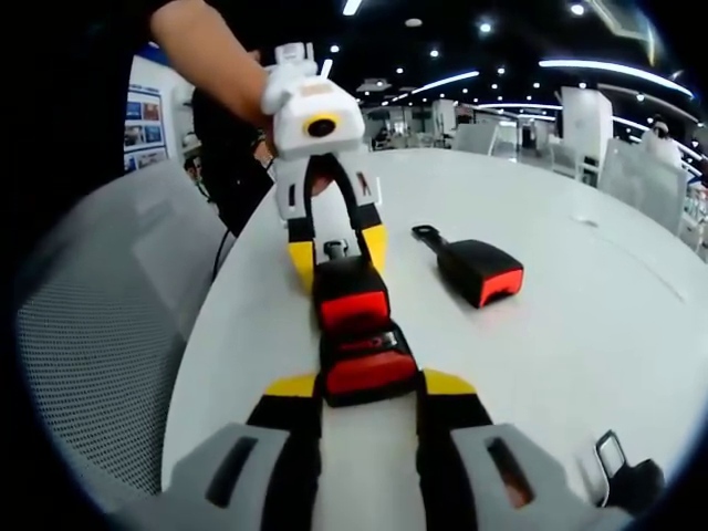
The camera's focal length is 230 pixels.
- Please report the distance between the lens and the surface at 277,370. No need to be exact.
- 140 mm
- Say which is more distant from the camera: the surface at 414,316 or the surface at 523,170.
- the surface at 523,170
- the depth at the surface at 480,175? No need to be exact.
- 599 mm
